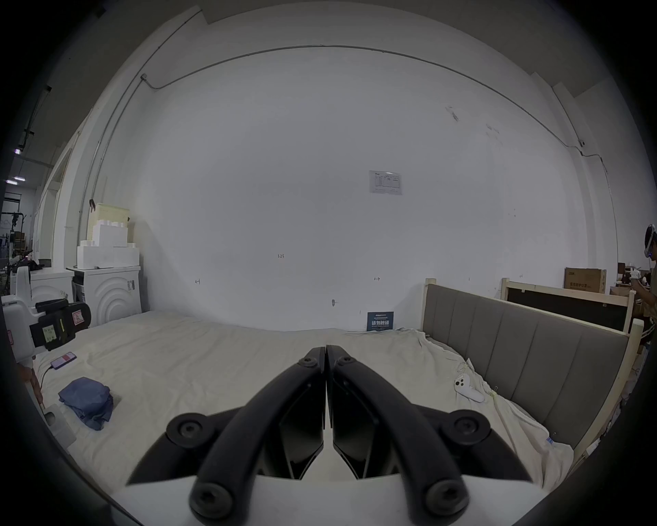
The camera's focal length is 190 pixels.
What's the camera depth reading for pixel (353, 344)? A rough figure will do. Looks like 0.94 m.
What's the depth to pixel (374, 263)? A rough figure will do. Approximately 1.20 m.
What's the depth of pixel (500, 252) in this frame? A rough figure will do. Maybe 1.19 m.
So how far away from us is pixel (209, 223) in this picture? A rough figure will do. Roughly 1.18 m.
So how far away from us is pixel (320, 154) in this picture? A rough figure will do. It's about 1.18 m away.
